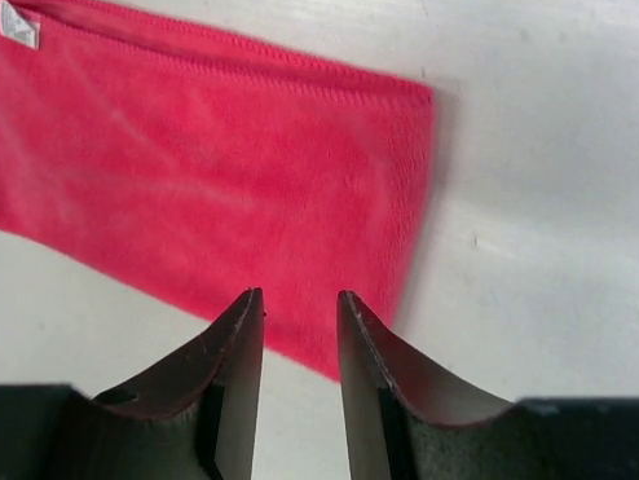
From the middle of the image, which direction, left or right, should a sideways sweep go so that it reaches the border having never met the red towel at (x=203, y=163)?
A: right
B: left

A

Does hugging the left side of the frame give more or less clearance from the red towel at (x=203, y=163) than hugging the right side?
A: more
B: less

B

